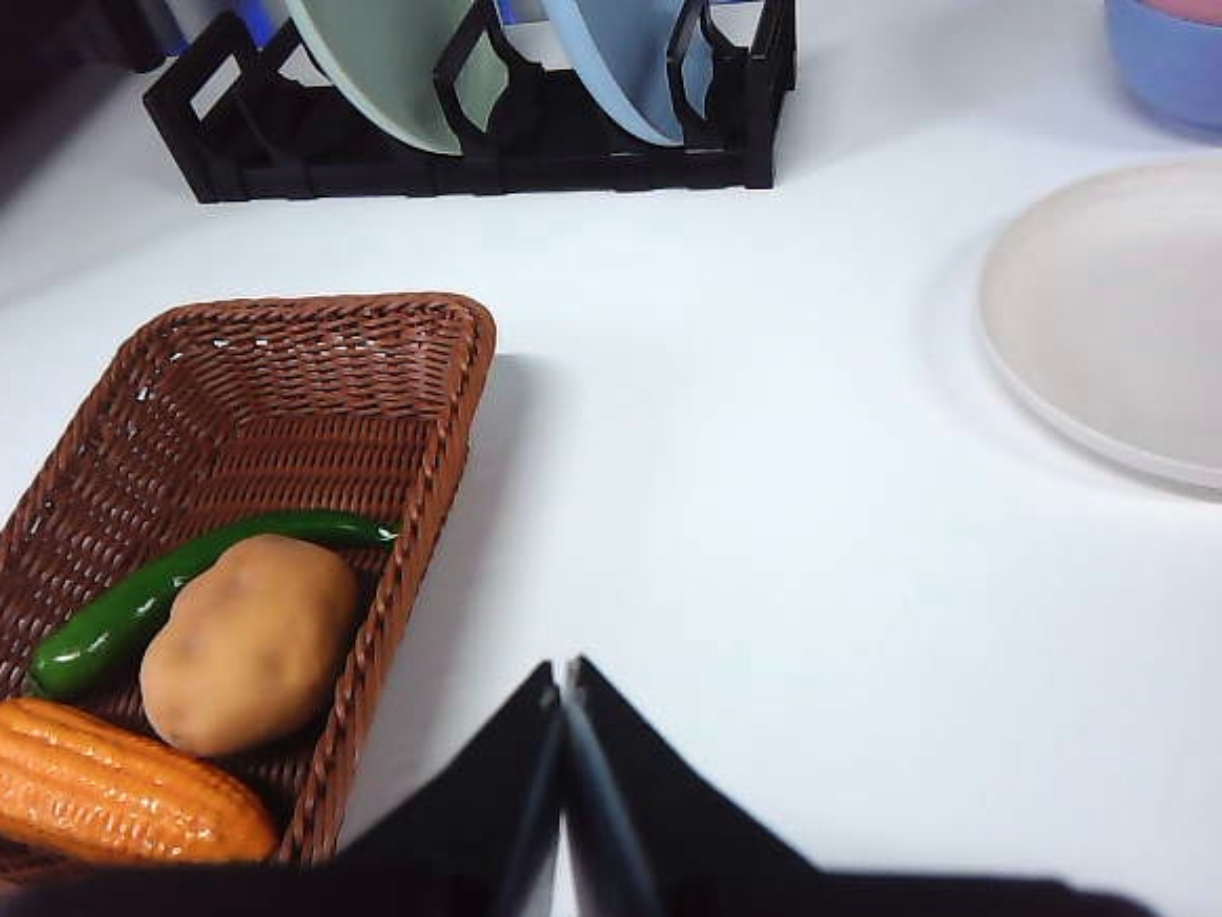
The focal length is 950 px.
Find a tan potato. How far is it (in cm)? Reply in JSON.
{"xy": [242, 663], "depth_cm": 32.6}
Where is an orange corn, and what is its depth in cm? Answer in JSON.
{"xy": [51, 777], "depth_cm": 32.1}
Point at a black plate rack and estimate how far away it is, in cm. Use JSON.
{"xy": [280, 137], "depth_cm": 64.6}
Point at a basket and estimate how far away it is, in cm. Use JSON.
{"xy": [238, 409], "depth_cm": 49.1}
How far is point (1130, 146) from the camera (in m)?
0.511
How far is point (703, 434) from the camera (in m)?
0.445
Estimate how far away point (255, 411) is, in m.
0.491
